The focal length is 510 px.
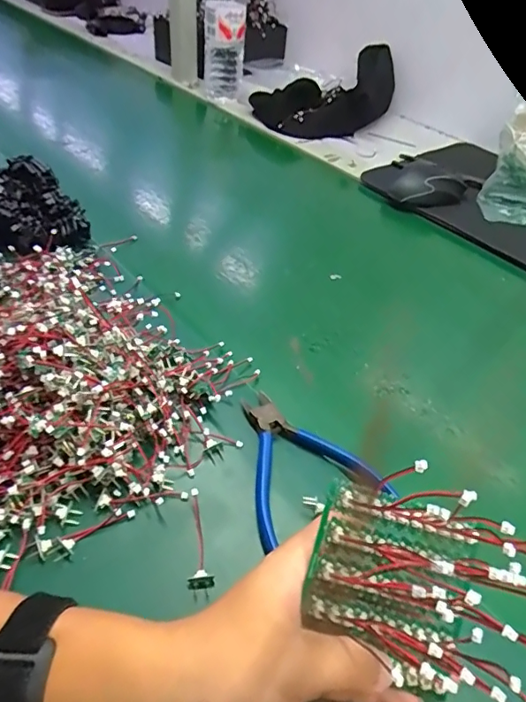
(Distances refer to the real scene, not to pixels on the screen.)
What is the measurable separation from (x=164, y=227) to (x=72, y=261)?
715 millimetres

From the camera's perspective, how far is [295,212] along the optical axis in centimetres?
107.4

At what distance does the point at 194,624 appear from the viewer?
23.8 centimetres

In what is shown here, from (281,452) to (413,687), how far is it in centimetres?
16.9

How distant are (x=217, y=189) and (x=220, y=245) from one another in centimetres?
12.6

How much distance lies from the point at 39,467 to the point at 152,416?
0.266 feet

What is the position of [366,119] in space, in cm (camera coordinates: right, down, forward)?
(18.7, -41.9, 90.8)

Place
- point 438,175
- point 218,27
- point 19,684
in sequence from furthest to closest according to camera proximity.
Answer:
1. point 218,27
2. point 438,175
3. point 19,684

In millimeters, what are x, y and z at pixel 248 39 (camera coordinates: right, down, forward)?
(-32, -693, 1113)

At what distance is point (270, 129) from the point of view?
2.925 ft

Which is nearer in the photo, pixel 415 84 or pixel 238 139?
pixel 238 139

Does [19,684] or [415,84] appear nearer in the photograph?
[19,684]

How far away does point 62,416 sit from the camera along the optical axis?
1.087ft

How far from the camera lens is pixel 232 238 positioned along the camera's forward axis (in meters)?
1.168

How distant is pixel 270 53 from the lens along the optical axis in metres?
1.177

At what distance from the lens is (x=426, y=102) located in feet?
4.131

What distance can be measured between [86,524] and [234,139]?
34.97 inches

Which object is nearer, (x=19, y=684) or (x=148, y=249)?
(x=19, y=684)

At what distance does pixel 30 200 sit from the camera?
0.538 m

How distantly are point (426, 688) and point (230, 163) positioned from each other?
101.4cm

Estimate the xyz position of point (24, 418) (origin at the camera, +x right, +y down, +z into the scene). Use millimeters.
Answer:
(-157, 44, 332)

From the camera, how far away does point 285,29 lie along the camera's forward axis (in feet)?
3.960

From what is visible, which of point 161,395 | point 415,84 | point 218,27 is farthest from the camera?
point 415,84
